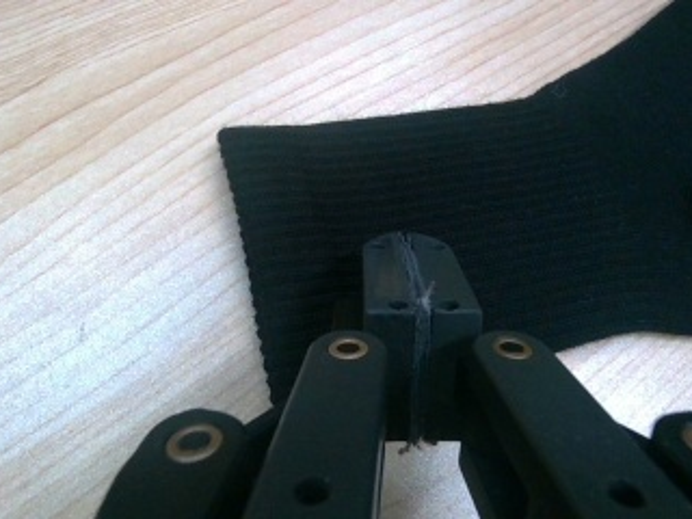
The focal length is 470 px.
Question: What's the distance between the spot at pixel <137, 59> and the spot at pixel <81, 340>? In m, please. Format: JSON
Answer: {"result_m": 0.082}

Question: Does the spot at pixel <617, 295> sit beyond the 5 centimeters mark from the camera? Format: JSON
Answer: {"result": true}

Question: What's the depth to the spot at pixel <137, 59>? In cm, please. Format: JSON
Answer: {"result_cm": 13.5}

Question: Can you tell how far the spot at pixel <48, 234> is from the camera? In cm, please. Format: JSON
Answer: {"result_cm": 11.2}

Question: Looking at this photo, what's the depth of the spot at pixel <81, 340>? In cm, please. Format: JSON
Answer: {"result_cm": 10.3}

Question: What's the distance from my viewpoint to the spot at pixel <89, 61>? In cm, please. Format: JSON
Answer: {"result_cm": 13.4}

